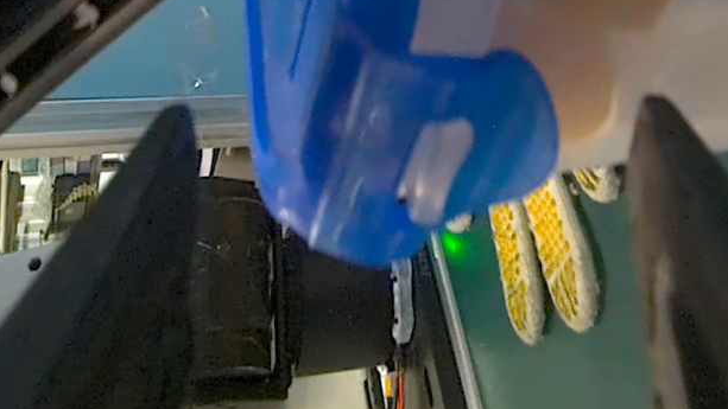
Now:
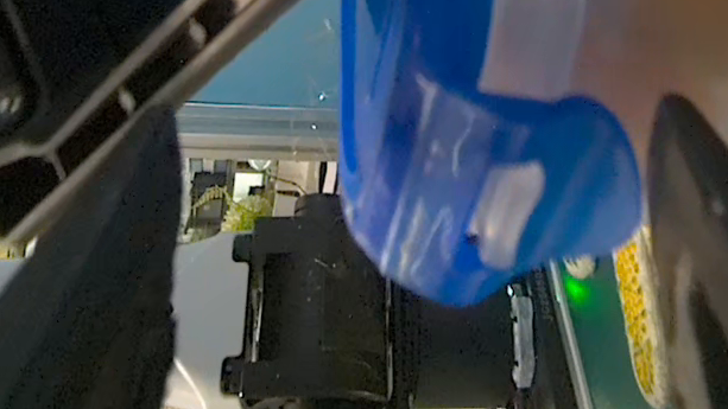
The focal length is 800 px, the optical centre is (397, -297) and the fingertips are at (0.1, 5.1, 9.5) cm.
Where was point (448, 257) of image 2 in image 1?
[375, 219]
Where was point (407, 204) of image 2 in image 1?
[340, 169]
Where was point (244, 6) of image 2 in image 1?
out of view
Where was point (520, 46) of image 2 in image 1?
[447, 8]
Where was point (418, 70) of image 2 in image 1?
[350, 37]
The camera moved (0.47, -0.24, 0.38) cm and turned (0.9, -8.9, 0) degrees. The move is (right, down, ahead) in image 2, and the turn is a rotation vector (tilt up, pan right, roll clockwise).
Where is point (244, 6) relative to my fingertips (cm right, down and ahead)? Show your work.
Same point in image 1: out of view, so can't triangulate
Estimated depth ≈ 10.1 cm
Right of the camera ≈ -1.9 cm
Down from the camera ≈ 3.6 cm
From the fingertips = (right, down, depth) - fingertips = (-1.9, 3.6, 10.1) - (0.1, 5.1, 9.5) = (-2.0, -1.5, 0.6) cm
Between the fingers? maybe
